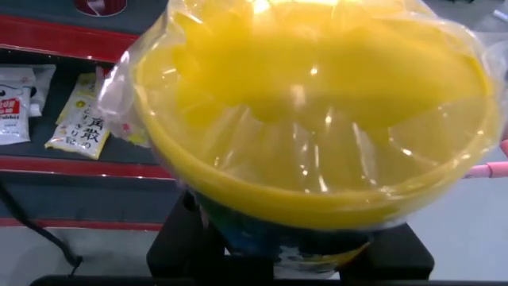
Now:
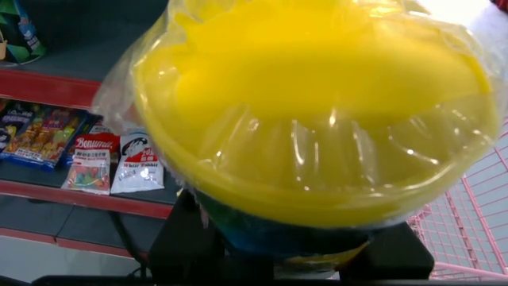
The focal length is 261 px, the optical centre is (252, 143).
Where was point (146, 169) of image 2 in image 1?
[1, 122]
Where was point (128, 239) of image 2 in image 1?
[15, 206]
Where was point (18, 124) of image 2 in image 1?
out of view
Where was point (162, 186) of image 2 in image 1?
[27, 139]
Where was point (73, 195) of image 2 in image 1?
out of view
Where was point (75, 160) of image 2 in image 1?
out of view
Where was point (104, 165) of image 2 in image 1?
out of view
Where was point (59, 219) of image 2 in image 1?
out of view
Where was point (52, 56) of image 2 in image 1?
out of view
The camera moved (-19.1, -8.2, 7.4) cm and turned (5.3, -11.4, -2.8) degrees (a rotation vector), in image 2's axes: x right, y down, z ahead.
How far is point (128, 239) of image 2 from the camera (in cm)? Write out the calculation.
Match in image 1: (15, 206)
Lens distortion: small
Without the rotation = (15, 206) rotated by (-5.3, 11.4, 2.8) degrees = (89, 212)
Parallax in x = 89 - 128 = -39 px
Pixels from centre = 89 - 252 = -163 px
Depth = (focal length × move right - pixels from centre × move ahead) / parallax = (261 × (-19.1) - (-163) × 7.4) / (-39) = (-4985.1 - (-1206.2)) / (-39) = -3778.9 / (-39) = 96.9 cm
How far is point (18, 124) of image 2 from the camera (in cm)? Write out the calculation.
Match in image 1: out of view, so can't triangulate
Depth ≈ 76.5 cm
